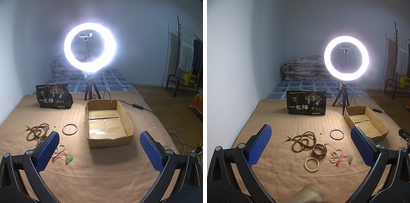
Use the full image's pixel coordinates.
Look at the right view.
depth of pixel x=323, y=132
45.7 centimetres.
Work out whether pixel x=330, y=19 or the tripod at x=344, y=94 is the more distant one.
Pixel x=330, y=19.
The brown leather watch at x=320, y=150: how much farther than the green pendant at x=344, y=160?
5.3 centimetres.
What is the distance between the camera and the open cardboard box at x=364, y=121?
49.8 centimetres.
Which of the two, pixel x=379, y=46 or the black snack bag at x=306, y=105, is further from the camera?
Pixel x=379, y=46.
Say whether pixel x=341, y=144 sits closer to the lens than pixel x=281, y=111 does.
Yes.
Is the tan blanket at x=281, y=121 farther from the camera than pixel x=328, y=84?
No.
